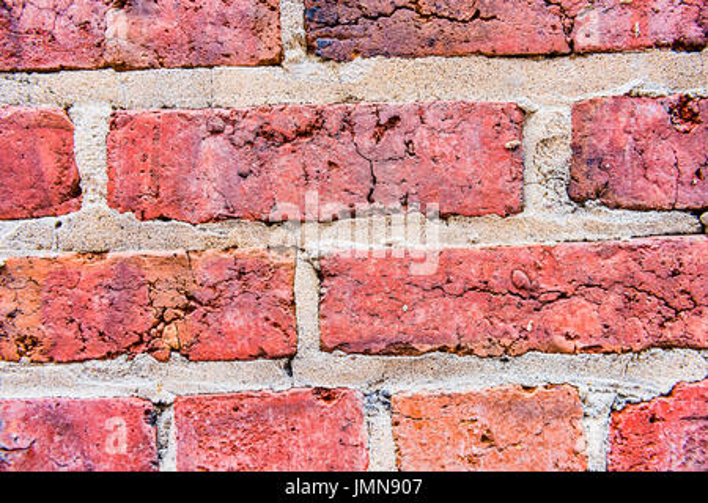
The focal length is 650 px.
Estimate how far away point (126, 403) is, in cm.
34.8
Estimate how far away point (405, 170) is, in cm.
33.7
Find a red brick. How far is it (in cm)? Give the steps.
Pixel: (313, 159)
Opposite edges: (109, 165), (521, 156)
Apparent size = √((521 − 109)² + (165 − 156)²) = 412 px
Physical size ≈ 21.5 cm
Depth = focal length × physical size / apparent size = 650 × 21.5 / 412 = 33.9 cm
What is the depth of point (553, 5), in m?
0.33
